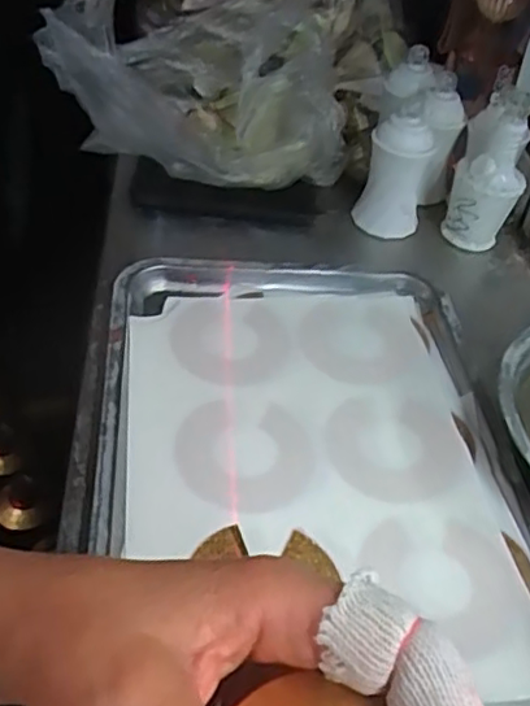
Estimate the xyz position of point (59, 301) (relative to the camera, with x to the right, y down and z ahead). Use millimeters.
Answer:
(-380, -96, 1352)

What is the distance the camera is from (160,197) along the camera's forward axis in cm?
62.6

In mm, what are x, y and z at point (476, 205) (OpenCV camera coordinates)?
(183, -128, 626)

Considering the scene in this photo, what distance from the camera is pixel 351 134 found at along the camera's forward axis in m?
0.693

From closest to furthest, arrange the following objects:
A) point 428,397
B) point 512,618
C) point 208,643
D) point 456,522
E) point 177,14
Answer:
point 208,643 < point 512,618 < point 456,522 < point 428,397 < point 177,14

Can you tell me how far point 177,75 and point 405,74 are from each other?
9.35 inches

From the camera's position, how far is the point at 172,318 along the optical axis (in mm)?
530

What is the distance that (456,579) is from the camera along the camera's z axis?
0.417 m

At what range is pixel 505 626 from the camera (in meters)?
0.395

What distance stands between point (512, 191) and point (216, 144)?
0.872 ft

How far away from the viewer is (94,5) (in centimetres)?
69.8

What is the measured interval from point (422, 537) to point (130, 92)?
456mm

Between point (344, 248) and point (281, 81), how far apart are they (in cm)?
16.1

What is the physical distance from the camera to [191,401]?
0.482m

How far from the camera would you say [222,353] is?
1.684ft

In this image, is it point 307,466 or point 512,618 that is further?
point 307,466

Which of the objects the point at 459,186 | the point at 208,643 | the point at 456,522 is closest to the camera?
the point at 208,643

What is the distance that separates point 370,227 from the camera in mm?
653

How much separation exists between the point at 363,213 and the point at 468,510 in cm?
29.9

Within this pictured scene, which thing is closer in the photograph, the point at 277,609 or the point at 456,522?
the point at 277,609

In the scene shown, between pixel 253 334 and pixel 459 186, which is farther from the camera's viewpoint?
pixel 459 186

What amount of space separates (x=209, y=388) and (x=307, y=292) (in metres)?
0.127

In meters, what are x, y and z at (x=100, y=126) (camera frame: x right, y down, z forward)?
(-0.153, -0.211, 0.672)
